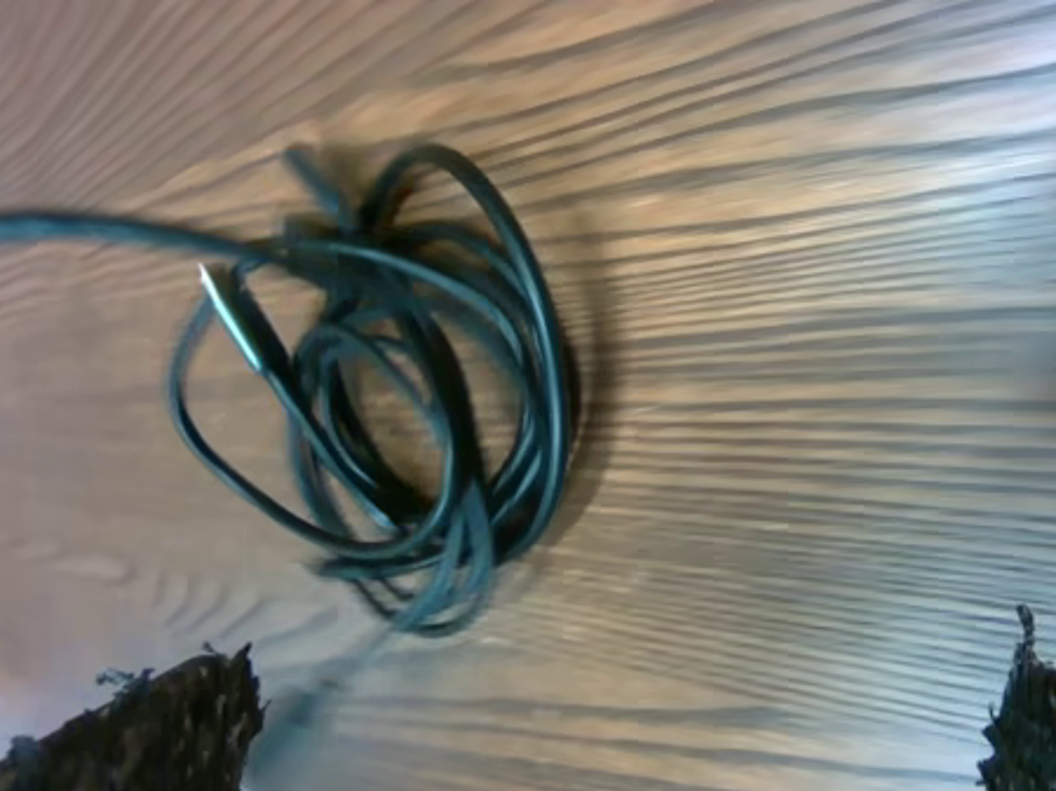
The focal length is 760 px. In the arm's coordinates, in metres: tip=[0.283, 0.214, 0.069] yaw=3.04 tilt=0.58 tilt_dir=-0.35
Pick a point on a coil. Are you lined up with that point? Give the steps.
Coil: pixel (393, 388)
Going straight down, the gripper lands at: (838, 495)
Offset right in the picture ≈ -0.137 m
Offset up in the picture ≈ 0.003 m
Picture right, in the arm's axes = (cos(yaw), sin(yaw)) = (cos(3.04), sin(3.04)) = (-0.995, 0.101)
Picture up, in the arm's axes = (-sin(yaw), cos(yaw)) = (-0.101, -0.995)
Move = offset right * picture right + offset up * picture up = -0.137 * (-0.995, 0.101) + 0.003 * (-0.101, -0.995) = (0.136, -0.017) m
Target = tip + move = (0.283, 0.214) + (0.136, -0.017) = (0.419, 0.197) m
Distance to move = sqrt(0.136^2 + (-0.017)^2) = 0.137 m
Lined up (within 0.02 m)? 0.137 >= 0.02, so no
